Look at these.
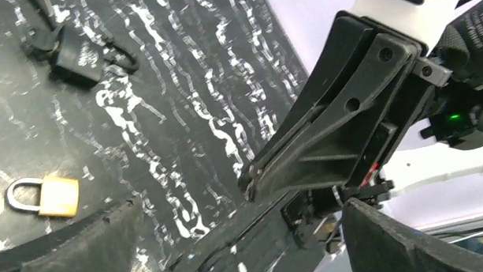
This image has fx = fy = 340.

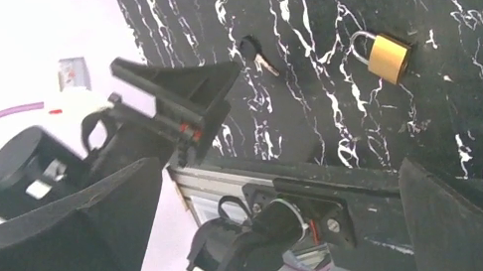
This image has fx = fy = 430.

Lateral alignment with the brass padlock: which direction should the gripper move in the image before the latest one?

left

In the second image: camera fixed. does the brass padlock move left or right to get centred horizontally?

left

